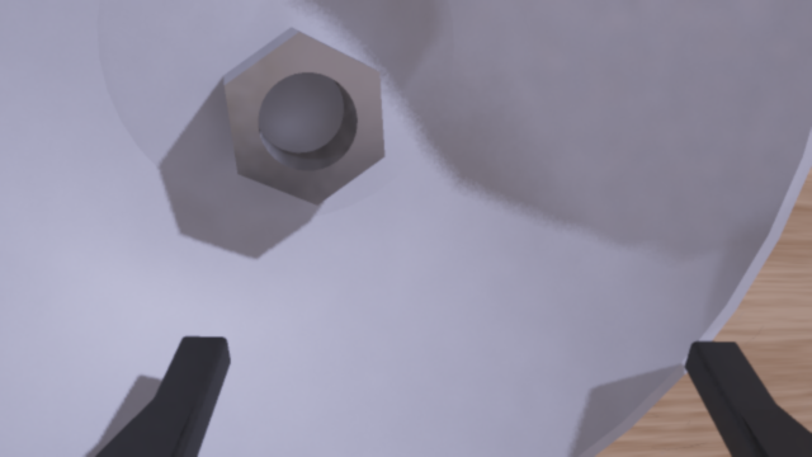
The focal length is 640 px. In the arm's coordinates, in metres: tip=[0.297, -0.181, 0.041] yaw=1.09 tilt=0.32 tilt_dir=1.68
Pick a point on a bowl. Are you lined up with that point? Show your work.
Bowl: at (426, 271)
Where the gripper would land: (406, 273)
Gap right in the image: about 0.004 m
Gap up in the image: about 0.000 m
Image right, in the arm's axes = (cos(yaw), sin(yaw)) = (cos(1.09), sin(1.09)) = (0.462, 0.887)
Image up, in the arm's axes = (-sin(yaw), cos(yaw)) = (-0.887, 0.462)
Move = gap right * image right + gap up * image up = 0.004 * (0.462, 0.887) + 0.000 * (-0.887, 0.462) = (0.002, 0.004) m
Target = tip + move = (0.297, -0.181) + (0.002, 0.004) = (0.299, -0.177) m
Distance to move = sqrt(0.002^2 + 0.004^2) = 0.004 m
Lined up (within 0.02 m)? 0.004 < 0.02, so yes
